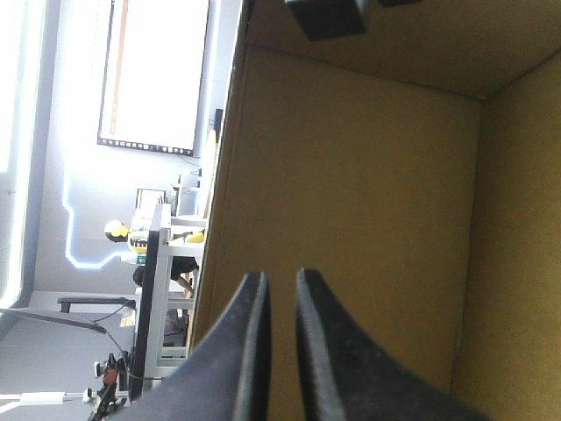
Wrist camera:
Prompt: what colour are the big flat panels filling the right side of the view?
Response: They're brown.

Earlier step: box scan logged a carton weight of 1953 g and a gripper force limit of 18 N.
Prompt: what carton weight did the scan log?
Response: The scan logged a carton weight of 1953 g.

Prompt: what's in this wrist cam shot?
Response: A close-up of plain brown panels that look like cardboard, with blurry dark gripper fingers at the bottom and a cluttered workspace with shelves and a pale wall off to the left.

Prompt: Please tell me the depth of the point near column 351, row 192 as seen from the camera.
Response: 0.27 metres

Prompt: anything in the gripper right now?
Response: Nothing that I can see

